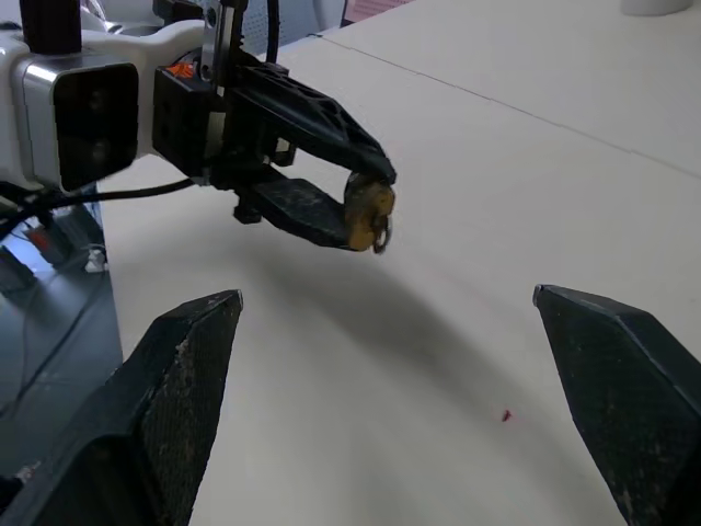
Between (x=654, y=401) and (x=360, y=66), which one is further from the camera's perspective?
(x=360, y=66)

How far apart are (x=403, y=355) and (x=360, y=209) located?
0.306 ft

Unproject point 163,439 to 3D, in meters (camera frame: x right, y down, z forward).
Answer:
(-0.026, 0.025, 0.061)

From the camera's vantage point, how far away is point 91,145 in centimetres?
14.4

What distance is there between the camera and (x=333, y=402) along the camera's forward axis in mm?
195

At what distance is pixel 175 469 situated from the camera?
0.212 feet

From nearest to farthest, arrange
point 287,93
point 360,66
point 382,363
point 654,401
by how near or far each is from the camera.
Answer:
point 654,401, point 287,93, point 382,363, point 360,66

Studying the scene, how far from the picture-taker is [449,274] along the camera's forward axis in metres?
0.239

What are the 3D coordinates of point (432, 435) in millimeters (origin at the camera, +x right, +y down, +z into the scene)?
(36, 71, 176)

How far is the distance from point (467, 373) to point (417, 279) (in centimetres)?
6.4

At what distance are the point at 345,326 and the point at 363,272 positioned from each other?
1.56 inches

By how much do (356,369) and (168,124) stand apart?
13.4 centimetres

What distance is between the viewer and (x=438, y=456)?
17.0cm

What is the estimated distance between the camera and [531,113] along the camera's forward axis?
1.138 ft

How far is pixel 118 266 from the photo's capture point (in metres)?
0.300

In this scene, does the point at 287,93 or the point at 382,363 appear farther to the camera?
the point at 382,363

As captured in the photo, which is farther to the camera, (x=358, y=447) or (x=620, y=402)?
(x=358, y=447)

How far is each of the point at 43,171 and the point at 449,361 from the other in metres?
0.175

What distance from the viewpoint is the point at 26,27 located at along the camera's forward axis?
13.3 centimetres

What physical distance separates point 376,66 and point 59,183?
1.426 ft

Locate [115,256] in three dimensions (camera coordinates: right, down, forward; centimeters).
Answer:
(-16.5, -0.4, 30.9)

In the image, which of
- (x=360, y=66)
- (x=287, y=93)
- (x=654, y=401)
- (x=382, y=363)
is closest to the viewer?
(x=654, y=401)

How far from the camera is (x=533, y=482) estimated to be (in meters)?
0.152
